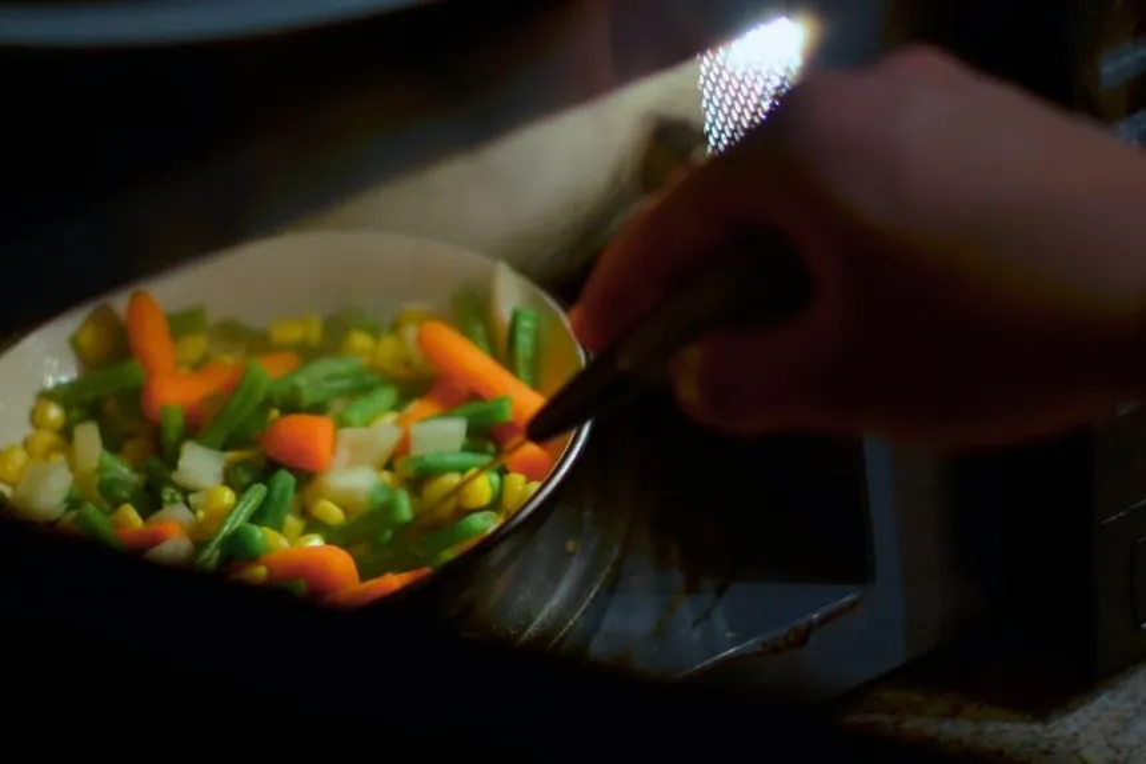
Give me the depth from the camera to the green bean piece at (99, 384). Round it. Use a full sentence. The range from the camera to the green bean piece at (99, 384) is 89 centimeters.
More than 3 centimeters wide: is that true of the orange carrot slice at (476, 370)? No.
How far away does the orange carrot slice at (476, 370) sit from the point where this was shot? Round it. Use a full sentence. In camera coordinates, the orange carrot slice at (476, 370) has a depth of 88 centimeters.
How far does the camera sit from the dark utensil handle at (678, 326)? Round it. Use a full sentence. The depth of the dark utensil handle at (678, 326) is 66 centimeters.
